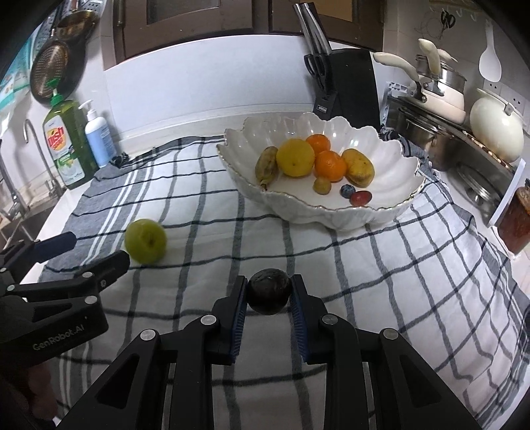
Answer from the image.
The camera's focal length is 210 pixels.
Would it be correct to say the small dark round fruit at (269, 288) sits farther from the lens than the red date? no
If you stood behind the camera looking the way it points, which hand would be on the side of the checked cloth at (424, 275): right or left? right
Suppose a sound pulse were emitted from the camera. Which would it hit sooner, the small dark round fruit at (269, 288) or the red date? the small dark round fruit
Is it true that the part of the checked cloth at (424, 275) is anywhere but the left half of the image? yes
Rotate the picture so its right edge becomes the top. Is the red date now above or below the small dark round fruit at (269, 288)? above
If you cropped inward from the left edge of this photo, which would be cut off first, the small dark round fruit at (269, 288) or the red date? the small dark round fruit
